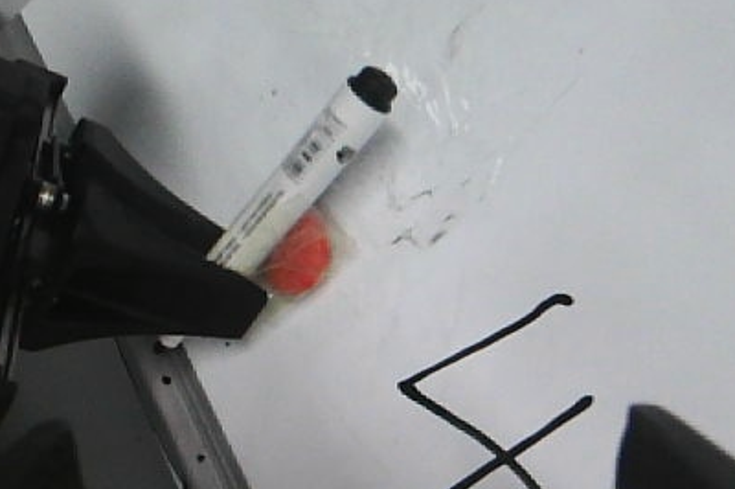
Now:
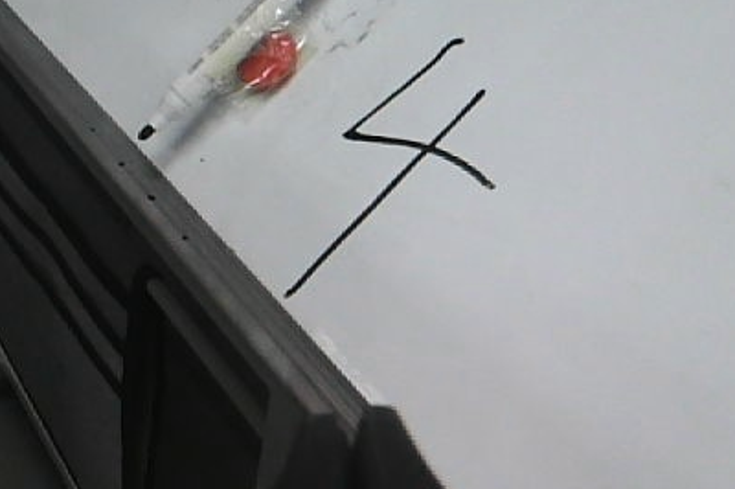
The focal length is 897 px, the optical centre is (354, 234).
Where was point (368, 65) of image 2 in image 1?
[440, 286]
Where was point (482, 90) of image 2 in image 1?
[588, 397]
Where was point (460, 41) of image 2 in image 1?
[567, 300]
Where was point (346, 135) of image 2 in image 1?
[402, 386]
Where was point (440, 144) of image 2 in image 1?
[521, 458]
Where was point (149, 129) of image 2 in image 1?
hidden
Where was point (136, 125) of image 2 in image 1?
hidden
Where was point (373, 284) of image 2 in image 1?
out of view
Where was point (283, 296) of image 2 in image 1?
out of view
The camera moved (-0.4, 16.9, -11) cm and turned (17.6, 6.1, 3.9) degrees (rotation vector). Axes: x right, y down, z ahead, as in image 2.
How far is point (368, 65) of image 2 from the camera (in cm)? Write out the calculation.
Same point in image 1: (440, 286)
Lens distortion: small
With the camera's turn undone = (440, 286) rotated by (-17.6, -6.1, -3.9) degrees = (359, 573)
Disparity in y = 573 - 65 = 508 px
Pixels from centre = 573 - 234 = 339 px
Depth = (focal length · move down - pixels from centre · move ahead) / disparity = (897 · 16.9 - 339 · (-11)) / 508 = (15159.3 - (-3729)) / 508 = 18888.3 / 508 = 37.2 cm
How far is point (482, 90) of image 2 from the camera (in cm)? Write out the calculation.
Same point in image 1: (588, 397)
Lens distortion: small
With the camera's turn undone = (588, 397) rotated by (-17.6, -6.1, -3.9) degrees = (529, 685)
Disparity in y = 685 - 90 = 595 px
Pixels from centre = 685 - 234 = 451 px
Depth = (focal length · move down - pixels from centre · move ahead) / disparity = (897 · 16.9 - 451 · (-11)) / 595 = (15159.3 - (-4961)) / 595 = 20120.3 / 595 = 33.8 cm
